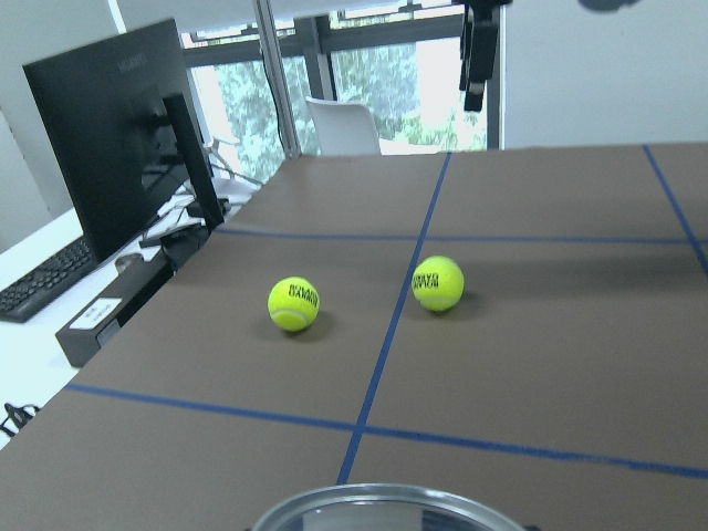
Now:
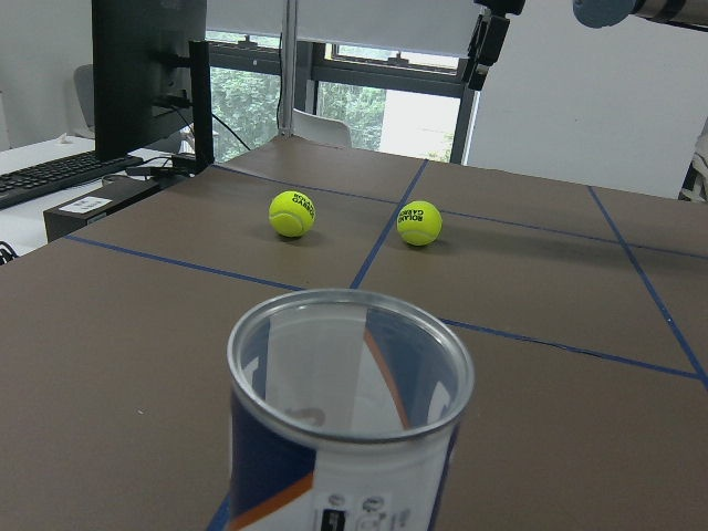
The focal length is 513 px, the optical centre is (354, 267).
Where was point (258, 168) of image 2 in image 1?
[265, 219]
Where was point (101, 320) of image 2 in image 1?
[98, 519]
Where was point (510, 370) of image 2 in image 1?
[558, 518]
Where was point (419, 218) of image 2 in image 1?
[435, 284]
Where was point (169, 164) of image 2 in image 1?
[184, 217]
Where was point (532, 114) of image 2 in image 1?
[570, 39]
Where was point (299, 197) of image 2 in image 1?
[295, 287]
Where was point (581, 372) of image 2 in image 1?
[649, 505]
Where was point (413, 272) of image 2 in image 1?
[436, 358]
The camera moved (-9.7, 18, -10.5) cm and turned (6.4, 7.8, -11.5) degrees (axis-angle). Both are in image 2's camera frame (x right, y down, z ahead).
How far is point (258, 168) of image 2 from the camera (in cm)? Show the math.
Same point in image 1: (265, 219)
Lens distortion: small
Corrected for the turn = (265, 219) rotated by (-6.4, -7.8, 11.5) degrees = (198, 251)
Disparity in y = 251 - 168 = 83 px
Pixels from centre = 251 - 267 = -16 px
Depth = (focal length · move down - pixels from centre · move ahead) / disparity = (513 · 18 - (-16) · (-10.5)) / 83 = (9234 - 168) / 83 = 9066 / 83 = 109.2 cm
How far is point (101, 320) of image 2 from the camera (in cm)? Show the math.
Same point in image 1: (98, 519)
Lens distortion: small
Corrected for the turn = (98, 519) rotated by (-6.4, -7.8, 11.5) degrees = (-77, 548)
Disparity in y = 548 - 320 = 228 px
Pixels from centre = 548 - 267 = 281 px
Depth = (focal length · move down - pixels from centre · move ahead) / disparity = (513 · 18 - 281 · (-10.5)) / 228 = (9234 - (-2950.5)) / 228 = 12184.5 / 228 = 53.4 cm
